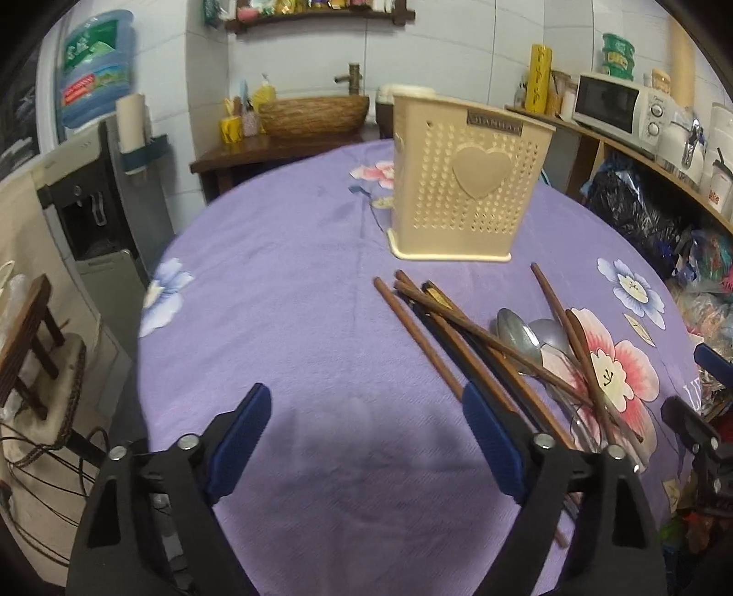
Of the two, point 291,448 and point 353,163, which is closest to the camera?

Looking at point 291,448 and point 353,163, the camera sits closer to point 291,448.

